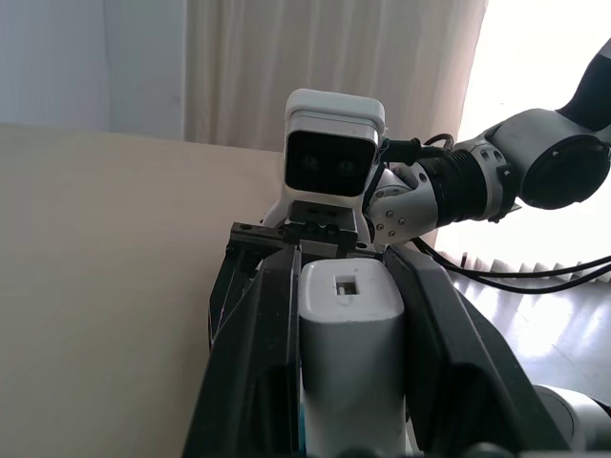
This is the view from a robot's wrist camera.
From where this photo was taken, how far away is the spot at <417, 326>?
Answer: Depth: 6.9 centimetres.
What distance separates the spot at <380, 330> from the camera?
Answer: Approximately 7.2 centimetres.
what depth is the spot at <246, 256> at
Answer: Estimated at 18.5 centimetres.
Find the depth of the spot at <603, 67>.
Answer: Maybe 25.5 centimetres.
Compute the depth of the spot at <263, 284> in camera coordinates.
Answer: Estimated at 7.9 centimetres.
